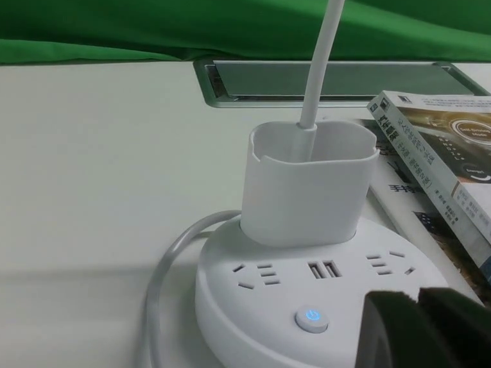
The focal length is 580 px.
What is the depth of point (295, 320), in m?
0.275
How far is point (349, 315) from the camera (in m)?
0.279
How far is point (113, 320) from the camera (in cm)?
30.9
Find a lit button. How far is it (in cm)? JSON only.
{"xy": [312, 319], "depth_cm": 27.3}
